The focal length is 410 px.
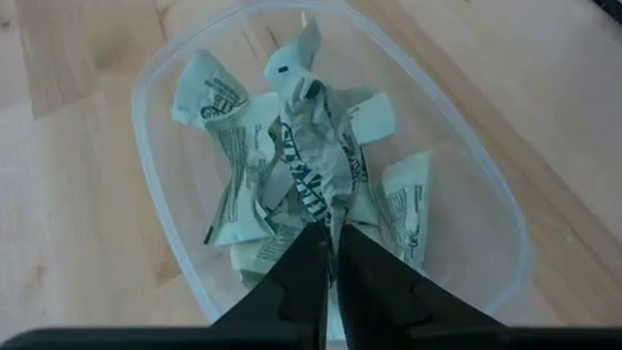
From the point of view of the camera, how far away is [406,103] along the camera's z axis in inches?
7.26

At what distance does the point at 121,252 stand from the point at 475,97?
0.563 feet

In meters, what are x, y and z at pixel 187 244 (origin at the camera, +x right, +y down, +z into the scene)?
(-0.054, 0.030, 0.178)

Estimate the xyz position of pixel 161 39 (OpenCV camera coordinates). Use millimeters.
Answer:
(-85, -77, 230)

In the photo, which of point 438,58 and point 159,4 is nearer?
point 438,58

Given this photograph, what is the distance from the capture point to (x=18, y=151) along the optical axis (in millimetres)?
218

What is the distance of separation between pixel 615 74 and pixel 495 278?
0.330 ft

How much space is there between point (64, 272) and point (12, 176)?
0.07 metres

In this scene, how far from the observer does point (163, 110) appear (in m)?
0.21

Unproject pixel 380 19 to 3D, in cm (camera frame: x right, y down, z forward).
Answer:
(3.5, -7.8, 20.6)

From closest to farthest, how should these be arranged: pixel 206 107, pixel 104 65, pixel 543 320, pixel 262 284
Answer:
pixel 262 284 < pixel 543 320 < pixel 206 107 < pixel 104 65

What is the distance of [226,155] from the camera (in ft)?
0.52

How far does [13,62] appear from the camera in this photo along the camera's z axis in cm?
24.7

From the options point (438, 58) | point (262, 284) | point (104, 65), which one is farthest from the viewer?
point (104, 65)

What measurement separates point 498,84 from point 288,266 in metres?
0.14

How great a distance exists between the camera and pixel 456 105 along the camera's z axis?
180mm

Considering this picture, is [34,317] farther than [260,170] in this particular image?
Yes

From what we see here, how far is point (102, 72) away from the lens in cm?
22.9

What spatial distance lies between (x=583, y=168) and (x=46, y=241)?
0.777ft

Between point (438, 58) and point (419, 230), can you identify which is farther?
point (438, 58)

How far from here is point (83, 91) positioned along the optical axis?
0.742 ft

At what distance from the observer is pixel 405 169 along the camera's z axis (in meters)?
0.15

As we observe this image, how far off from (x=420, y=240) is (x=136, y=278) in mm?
121
